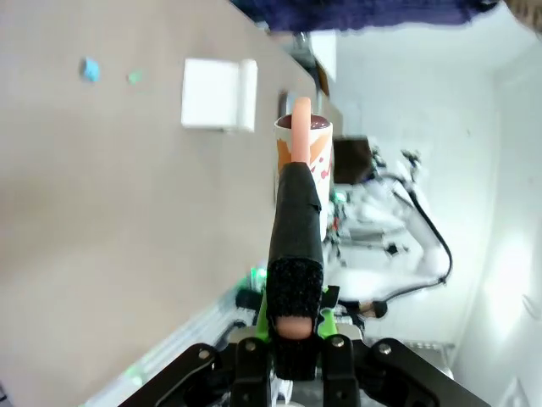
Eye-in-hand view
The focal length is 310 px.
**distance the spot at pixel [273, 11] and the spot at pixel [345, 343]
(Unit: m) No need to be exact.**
approx. 0.75 m

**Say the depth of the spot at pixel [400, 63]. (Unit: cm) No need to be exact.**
approx. 343 cm

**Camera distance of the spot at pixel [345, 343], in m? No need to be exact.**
approx. 0.09 m

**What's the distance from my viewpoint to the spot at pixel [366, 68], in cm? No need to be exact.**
approx. 362 cm

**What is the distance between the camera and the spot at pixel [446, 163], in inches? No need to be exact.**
approx. 135 in

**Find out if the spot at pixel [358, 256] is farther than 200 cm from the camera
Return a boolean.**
true

